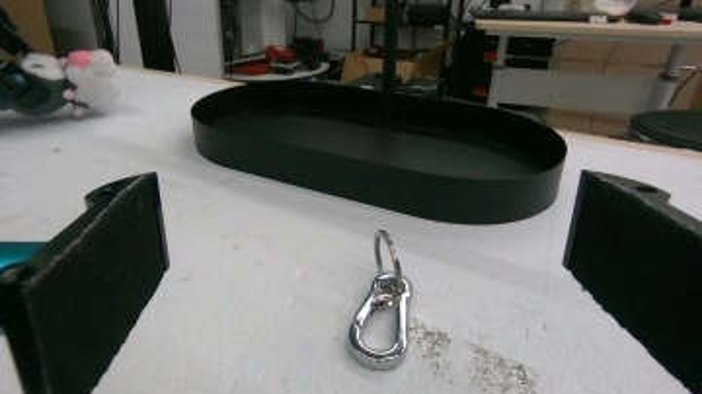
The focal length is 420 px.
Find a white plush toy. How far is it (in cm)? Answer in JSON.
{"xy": [88, 67], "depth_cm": 40.3}
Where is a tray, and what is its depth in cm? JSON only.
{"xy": [459, 164], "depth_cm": 32.2}
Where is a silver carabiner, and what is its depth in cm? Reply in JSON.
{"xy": [390, 293], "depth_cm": 19.3}
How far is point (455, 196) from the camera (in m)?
0.241
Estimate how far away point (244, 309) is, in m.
0.186
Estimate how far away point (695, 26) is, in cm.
116.1
